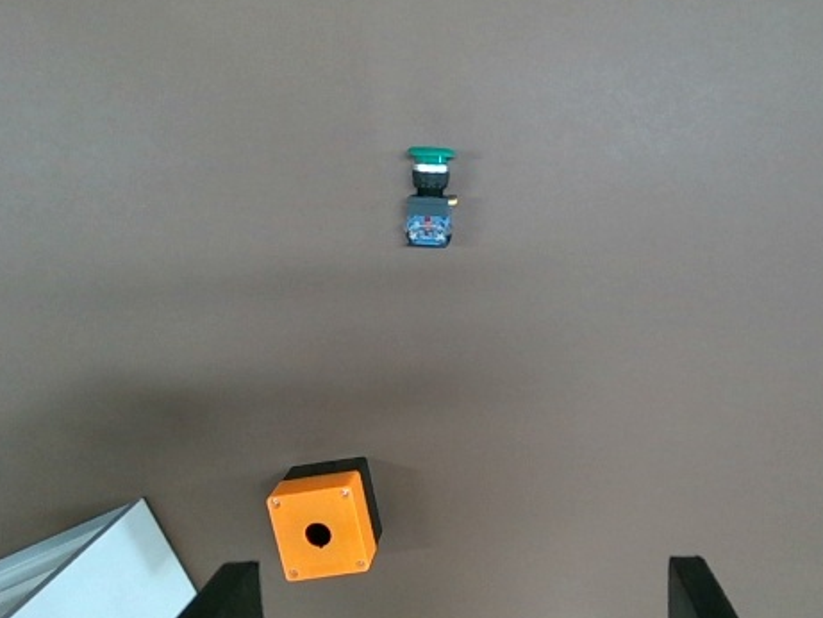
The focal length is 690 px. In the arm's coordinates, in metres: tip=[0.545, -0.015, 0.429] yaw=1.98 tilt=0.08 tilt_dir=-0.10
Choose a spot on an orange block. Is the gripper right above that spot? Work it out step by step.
Orange block: pixel (322, 508)
Where the gripper would land: (512, 294)
Offset right in the picture ≈ -0.158 m
Offset up in the picture ≈ -0.167 m
Picture right, in the arm's axes = (cos(yaw), sin(yaw)) = (cos(1.98), sin(1.98)) = (-0.398, 0.917)
Picture up, in the arm's axes = (-sin(yaw), cos(yaw)) = (-0.917, -0.398)
Move = offset right × picture right + offset up × picture up = -0.158 × (-0.398, 0.917) + (-0.167) × (-0.917, -0.398) = (0.216, -0.078) m
New position = tip + move = (0.545, -0.015) + (0.216, -0.078) = (0.761, -0.093) m
Distance to move = √(0.216² + (-0.078)²) = 0.230 m
Lined up (within 0.02 m)? 0.230 ≥ 0.02, so no
